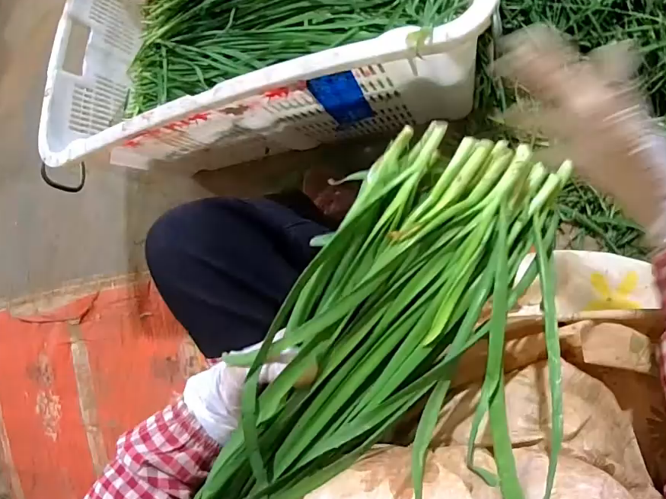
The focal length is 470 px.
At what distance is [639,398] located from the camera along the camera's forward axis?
326 mm

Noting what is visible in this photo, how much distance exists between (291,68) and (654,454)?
531 millimetres

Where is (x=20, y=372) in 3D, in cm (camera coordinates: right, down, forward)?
(-99.3, 31.5, 116.8)

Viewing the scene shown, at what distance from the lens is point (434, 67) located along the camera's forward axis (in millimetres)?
533

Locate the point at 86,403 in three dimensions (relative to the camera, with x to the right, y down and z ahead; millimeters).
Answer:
(-657, 357, 1039)

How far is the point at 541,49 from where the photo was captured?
12.14 inches

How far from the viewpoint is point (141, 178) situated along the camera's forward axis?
39.79 inches

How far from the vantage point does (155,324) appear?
971 millimetres

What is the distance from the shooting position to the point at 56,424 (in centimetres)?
108.9

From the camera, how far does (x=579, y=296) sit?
41.0cm

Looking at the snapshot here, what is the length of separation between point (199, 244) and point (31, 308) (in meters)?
1.077

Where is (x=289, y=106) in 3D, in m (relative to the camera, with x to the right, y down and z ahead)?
(-0.065, -0.195, 0.617)

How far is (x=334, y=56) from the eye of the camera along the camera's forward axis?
1.530ft

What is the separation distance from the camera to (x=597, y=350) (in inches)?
12.42
